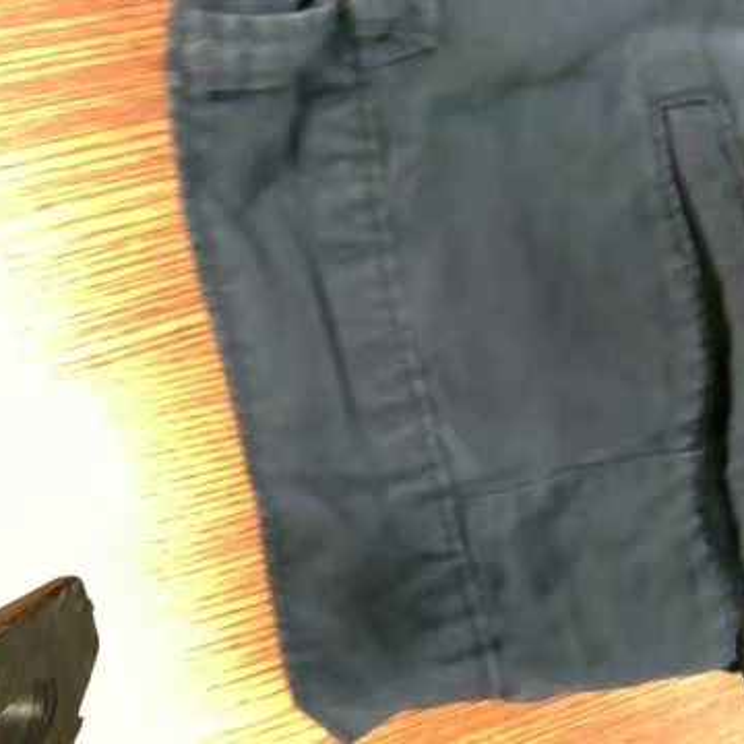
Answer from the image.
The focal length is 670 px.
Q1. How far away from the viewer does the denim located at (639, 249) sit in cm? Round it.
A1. Approx. 18 cm

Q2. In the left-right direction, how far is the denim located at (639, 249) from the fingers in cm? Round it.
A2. Right 6 cm

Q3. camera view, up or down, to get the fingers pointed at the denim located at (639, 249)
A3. Up

